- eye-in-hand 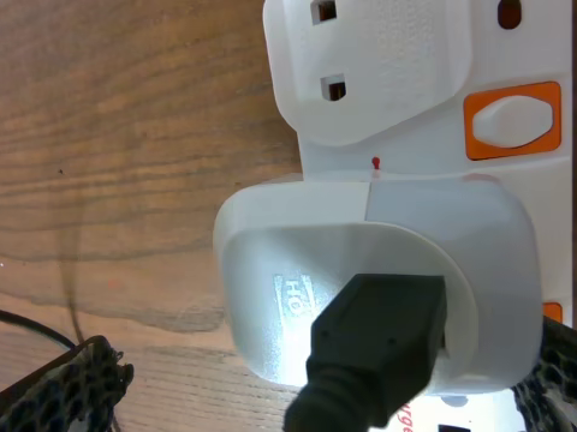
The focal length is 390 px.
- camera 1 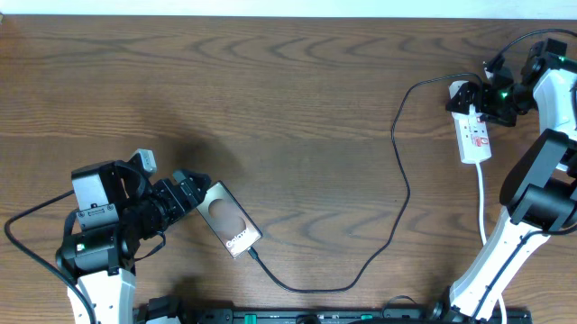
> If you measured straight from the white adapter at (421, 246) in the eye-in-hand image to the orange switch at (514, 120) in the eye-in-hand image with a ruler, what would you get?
0.042 meters
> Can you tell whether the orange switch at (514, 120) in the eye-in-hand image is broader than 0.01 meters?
Yep
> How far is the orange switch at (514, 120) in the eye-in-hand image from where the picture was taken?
0.087 meters
